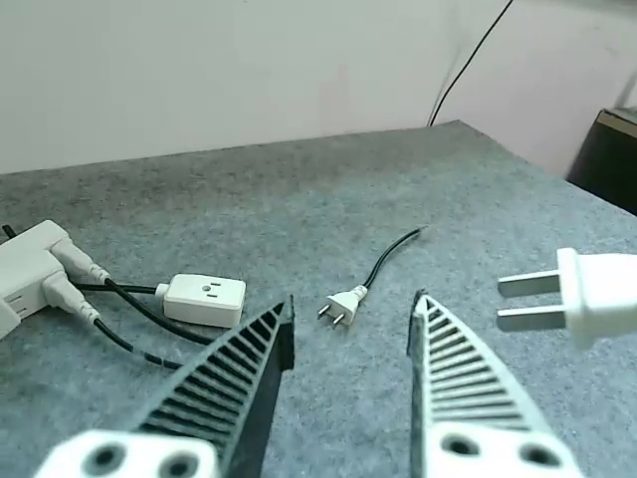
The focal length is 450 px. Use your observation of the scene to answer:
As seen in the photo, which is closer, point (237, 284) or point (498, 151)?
point (237, 284)

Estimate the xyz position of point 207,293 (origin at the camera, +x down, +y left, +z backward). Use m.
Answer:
(0.036, 0.077, -0.310)

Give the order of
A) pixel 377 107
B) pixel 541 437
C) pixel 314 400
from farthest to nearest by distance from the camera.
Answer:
pixel 377 107 > pixel 314 400 > pixel 541 437

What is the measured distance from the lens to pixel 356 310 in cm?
33.9

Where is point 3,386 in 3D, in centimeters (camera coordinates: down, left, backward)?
(8.4, 18.3, -25.9)

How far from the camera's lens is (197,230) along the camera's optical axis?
1.356 ft

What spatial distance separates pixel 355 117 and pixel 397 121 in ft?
0.261

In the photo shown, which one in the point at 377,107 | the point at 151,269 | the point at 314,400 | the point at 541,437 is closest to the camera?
the point at 541,437

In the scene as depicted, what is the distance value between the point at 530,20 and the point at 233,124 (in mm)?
489

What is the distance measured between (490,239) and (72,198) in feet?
1.360

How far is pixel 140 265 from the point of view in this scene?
0.364 metres

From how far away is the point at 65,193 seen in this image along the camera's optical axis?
440 mm

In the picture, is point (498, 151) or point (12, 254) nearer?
point (12, 254)

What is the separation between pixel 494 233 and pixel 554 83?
19.19 inches

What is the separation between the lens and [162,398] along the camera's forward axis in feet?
0.292

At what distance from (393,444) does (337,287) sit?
0.450ft

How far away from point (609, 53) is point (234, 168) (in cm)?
75.0

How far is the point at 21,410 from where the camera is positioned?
0.248m

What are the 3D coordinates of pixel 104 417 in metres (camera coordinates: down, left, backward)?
(0.097, 0.119, -0.249)

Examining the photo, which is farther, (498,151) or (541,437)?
(498,151)

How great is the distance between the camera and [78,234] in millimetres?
391

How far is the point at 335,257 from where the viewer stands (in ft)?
1.317

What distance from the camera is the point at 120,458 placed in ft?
0.236
